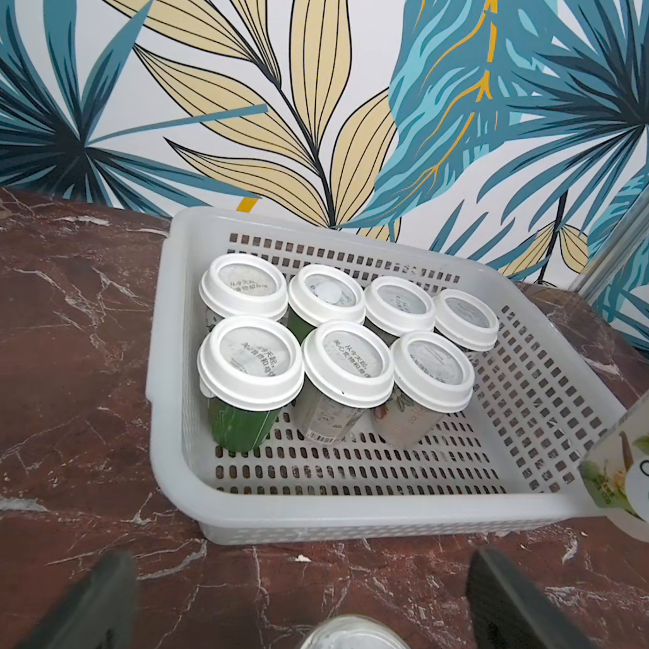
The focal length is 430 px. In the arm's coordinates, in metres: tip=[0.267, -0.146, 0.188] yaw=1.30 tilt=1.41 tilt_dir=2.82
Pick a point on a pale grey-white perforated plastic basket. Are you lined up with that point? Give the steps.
Pale grey-white perforated plastic basket: at (350, 519)
Where the gripper would land if lowered straight down: below the picture
Gap right in the picture: about 0.051 m
Gap up in the picture: about 0.061 m
Picture right, in the arm's axes = (cos(yaw), sin(yaw)) = (cos(1.30), sin(1.30)) = (0.267, 0.964)
Picture up, in the arm's axes = (-sin(yaw), cos(yaw)) = (-0.964, 0.267)
Move = gap right * picture right + gap up * picture up = 0.051 * (0.267, 0.964) + 0.061 * (-0.964, 0.267) = (-0.045, 0.065) m
Goal = tip + move = (0.267, -0.146) + (-0.045, 0.065) = (0.222, -0.081) m
Distance to move = sqrt((-0.045)^2 + 0.065^2) = 0.079 m
Lined up (within 0.02 m)? 0.079 >= 0.02, so no
